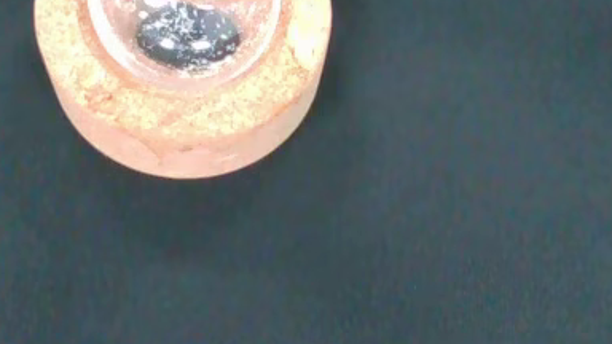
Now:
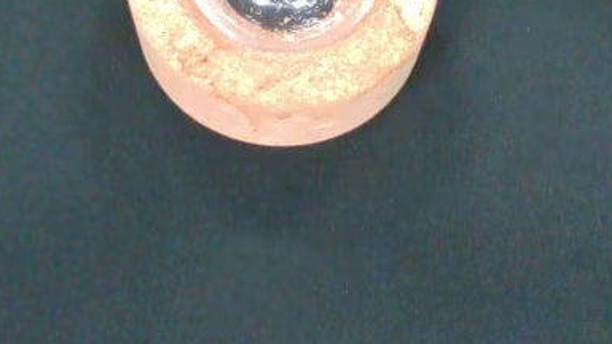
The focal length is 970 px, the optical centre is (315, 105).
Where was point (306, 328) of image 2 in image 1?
out of view
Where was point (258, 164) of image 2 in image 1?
[166, 196]
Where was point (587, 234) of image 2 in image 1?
[472, 256]
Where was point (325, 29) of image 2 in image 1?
[224, 68]
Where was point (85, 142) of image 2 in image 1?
out of view
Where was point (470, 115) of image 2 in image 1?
[366, 147]
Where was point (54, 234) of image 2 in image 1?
out of view
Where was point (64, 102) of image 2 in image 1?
out of view
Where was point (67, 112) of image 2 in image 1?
out of view
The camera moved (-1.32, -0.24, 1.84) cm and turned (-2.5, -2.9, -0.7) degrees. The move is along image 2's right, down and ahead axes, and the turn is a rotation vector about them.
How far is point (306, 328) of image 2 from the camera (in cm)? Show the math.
In image 1: out of view, so can't triangulate
Depth by eye: about 23.9 cm
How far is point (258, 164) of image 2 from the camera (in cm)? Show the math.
In image 1: (166, 196)
Lens distortion: small
Corrected for the turn = (166, 196) rotated by (2.5, 2.9, 0.7) degrees = (215, 151)
Parallax in x = 215 - 258 = -43 px
Pixels from centre = 215 - 315 = -100 px
Depth = (focal length * move right - pixels from centre * move ahead) / parallax = (970 * (-1.32) - (-100) * 1.84) / (-43) = (-1280.4 - (-184)) / (-43) = -1096.4 / (-43) = 25.5 cm
